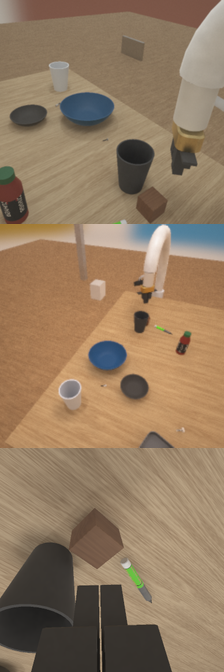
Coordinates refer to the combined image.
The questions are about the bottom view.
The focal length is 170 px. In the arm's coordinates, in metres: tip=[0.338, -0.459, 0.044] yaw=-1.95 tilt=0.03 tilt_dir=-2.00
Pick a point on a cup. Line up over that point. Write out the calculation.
Cup: at (36, 590)
Where the gripper would land: (94, 508)
Gap right in the image ~ -0.052 m
Gap up in the image ~ -0.036 m
Image right, in the arm's axes = (cos(yaw), sin(yaw)) = (cos(-1.95), sin(-1.95)) = (-0.370, -0.929)
Image up, in the arm's axes = (-sin(yaw), cos(yaw)) = (0.929, -0.370)
Move = gap right * image right + gap up * image up = -0.052 * (-0.370, -0.929) + (-0.036) * (0.929, -0.370) = (-0.014, 0.062) m
Target = tip + move = (0.338, -0.459) + (-0.014, 0.062) = (0.324, -0.397) m
Distance to move = sqrt((-0.014)**2 + 0.062**2) = 0.064 m
Lined up already (within 0.02 m)? 0.064 >= 0.02, so no
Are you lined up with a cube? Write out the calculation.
Cube: at (96, 539)
Where the gripper would land: (94, 508)
Gap right in the image ~ 0.000 m
Gap up in the image ~ -0.016 m
Image right, in the arm's axes = (cos(yaw), sin(yaw)) = (cos(-1.95), sin(-1.95)) = (-0.370, -0.929)
Image up, in the arm's axes = (-sin(yaw), cos(yaw)) = (0.929, -0.370)
Move = gap right * image right + gap up * image up = 0.000 * (-0.370, -0.929) + (-0.016) * (0.929, -0.370) = (-0.015, 0.006) m
Target = tip + move = (0.338, -0.459) + (-0.015, 0.006) = (0.323, -0.453) m
Distance to move = sqrt((-0.015)**2 + 0.006**2) = 0.016 m
Lined up (within 0.02 m)? 0.016 < 0.02, so yes
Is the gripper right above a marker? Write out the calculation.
Marker: at (136, 579)
Where the gripper would land: (94, 508)
Gap right in the image ~ 0.058 m
Gap up in the image ~ -0.107 m
Image right, in the arm's axes = (cos(yaw), sin(yaw)) = (cos(-1.95), sin(-1.95)) = (-0.370, -0.929)
Image up, in the arm's axes = (-sin(yaw), cos(yaw)) = (0.929, -0.370)
Move = gap right * image right + gap up * image up = 0.058 * (-0.370, -0.929) + (-0.107) * (0.929, -0.370) = (-0.121, -0.014) m
Target = tip + move = (0.338, -0.459) + (-0.121, -0.014) = (0.217, -0.473) m
Distance to move = sqrt((-0.121)**2 + (-0.014)**2) = 0.122 m
Lined up (within 0.02 m)? 0.122 >= 0.02, so no
